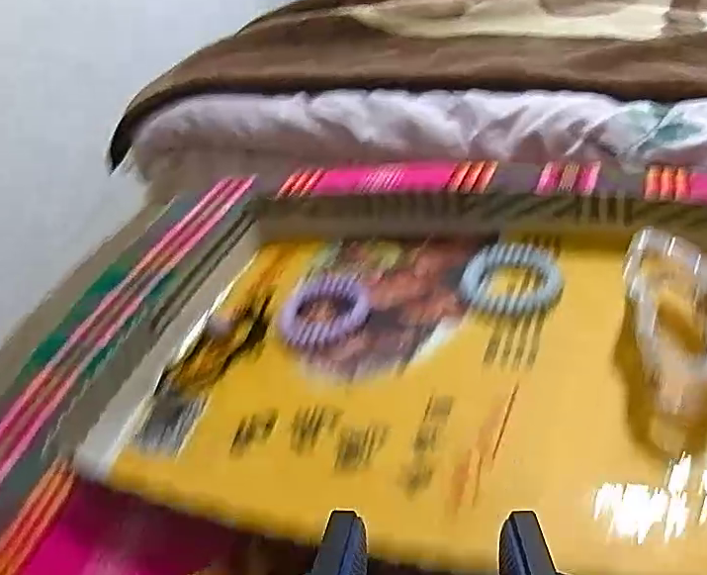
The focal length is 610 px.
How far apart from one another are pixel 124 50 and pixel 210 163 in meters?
0.960

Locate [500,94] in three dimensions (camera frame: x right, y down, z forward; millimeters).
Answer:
(176, -245, 719)

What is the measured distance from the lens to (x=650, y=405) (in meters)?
0.235

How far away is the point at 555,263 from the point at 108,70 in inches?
61.68

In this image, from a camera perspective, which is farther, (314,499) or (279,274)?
(279,274)

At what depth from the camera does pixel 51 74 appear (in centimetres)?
137.5

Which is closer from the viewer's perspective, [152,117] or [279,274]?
[279,274]

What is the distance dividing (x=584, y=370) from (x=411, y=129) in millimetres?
511

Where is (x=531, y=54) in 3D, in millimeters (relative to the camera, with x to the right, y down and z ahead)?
(238, -333, 787)

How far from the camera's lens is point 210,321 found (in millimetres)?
350

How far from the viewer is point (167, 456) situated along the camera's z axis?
28.5 cm

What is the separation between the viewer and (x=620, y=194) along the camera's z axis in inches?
12.45

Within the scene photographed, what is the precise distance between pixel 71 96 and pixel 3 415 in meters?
1.335

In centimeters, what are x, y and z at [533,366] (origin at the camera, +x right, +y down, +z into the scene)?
(8.2, 3.5, 26.9)

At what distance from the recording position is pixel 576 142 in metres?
0.611

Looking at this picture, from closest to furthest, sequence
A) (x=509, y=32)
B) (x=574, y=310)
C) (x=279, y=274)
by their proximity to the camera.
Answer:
(x=574, y=310)
(x=279, y=274)
(x=509, y=32)

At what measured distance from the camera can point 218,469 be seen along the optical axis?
0.885 feet

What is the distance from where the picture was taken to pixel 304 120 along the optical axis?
77.8 centimetres

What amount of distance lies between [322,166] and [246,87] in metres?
0.186

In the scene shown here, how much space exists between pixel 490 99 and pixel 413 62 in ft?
0.579

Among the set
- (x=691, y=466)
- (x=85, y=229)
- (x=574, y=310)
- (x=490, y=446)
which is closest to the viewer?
(x=691, y=466)

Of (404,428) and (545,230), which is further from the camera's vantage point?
(545,230)

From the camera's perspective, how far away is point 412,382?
0.280 m
